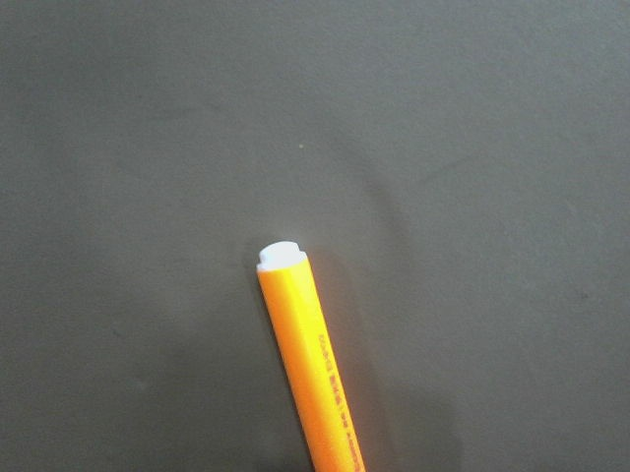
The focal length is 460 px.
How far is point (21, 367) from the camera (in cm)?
14.9
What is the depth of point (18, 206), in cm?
14.4
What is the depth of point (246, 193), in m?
0.14
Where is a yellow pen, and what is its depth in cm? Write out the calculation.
Position in the image: (285, 275)
Opposite edges: (284, 366), (332, 353)
Size in pixels = √((332 - 284)² + (366 - 353)²) = 50 px
Actual size ≈ 1.5 cm
Depth = focal length × actual size / size in pixels = 460 × 1.5 / 50 = 13.8 cm
